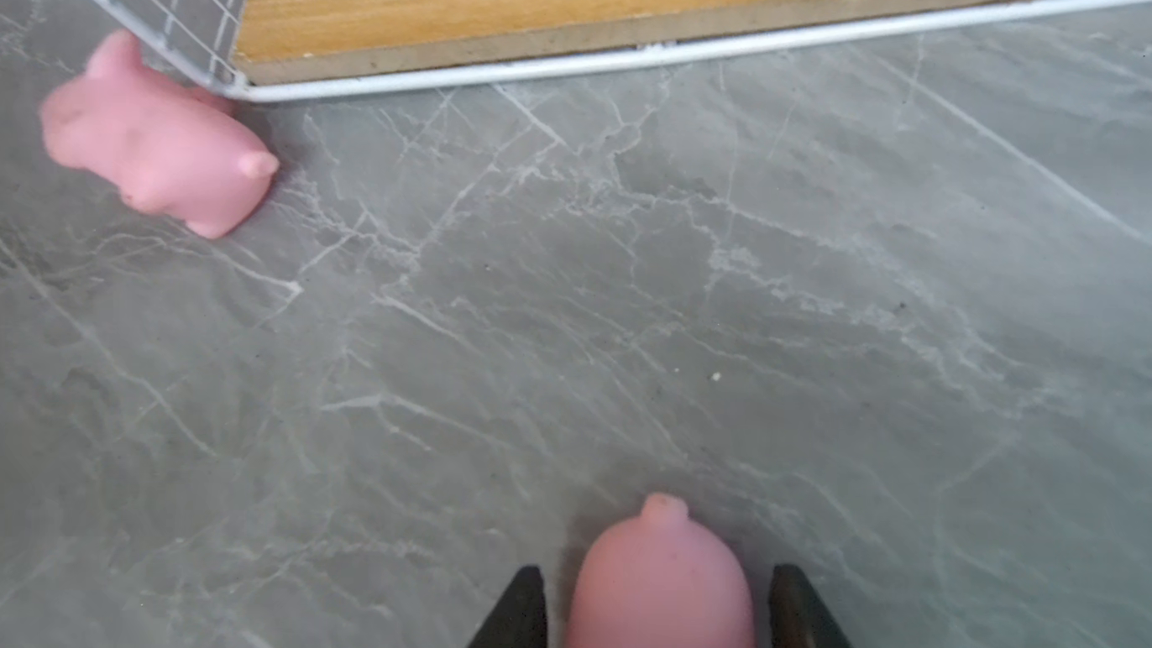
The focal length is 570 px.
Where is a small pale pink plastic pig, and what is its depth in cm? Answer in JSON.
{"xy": [153, 135], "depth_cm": 11.7}
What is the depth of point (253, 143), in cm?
13.0
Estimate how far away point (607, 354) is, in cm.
12.0
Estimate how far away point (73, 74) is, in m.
0.164
